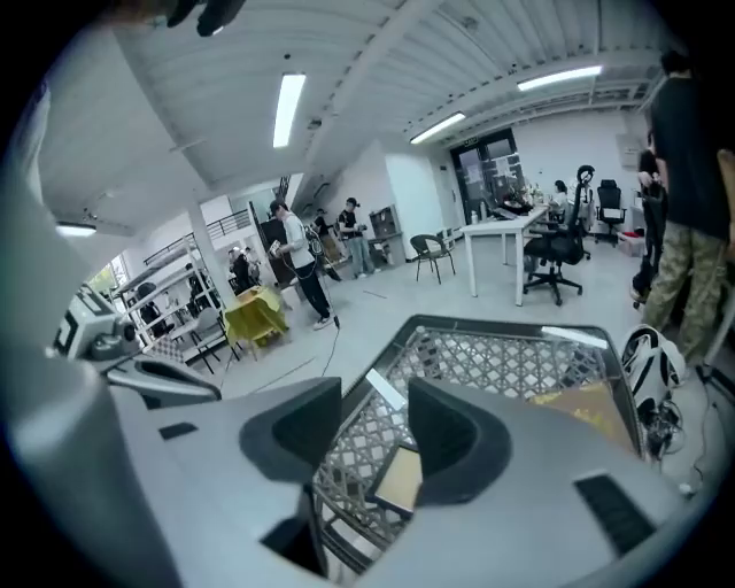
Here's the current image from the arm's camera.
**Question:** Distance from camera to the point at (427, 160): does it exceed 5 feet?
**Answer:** yes

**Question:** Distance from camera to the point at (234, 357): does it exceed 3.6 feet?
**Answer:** yes

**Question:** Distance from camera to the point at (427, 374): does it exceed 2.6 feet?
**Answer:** no

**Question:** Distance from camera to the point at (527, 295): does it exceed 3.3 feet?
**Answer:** yes

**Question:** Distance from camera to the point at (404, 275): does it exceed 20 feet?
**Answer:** no

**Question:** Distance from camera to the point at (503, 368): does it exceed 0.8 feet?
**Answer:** yes

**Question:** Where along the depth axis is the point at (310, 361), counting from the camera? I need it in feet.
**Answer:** 5.3

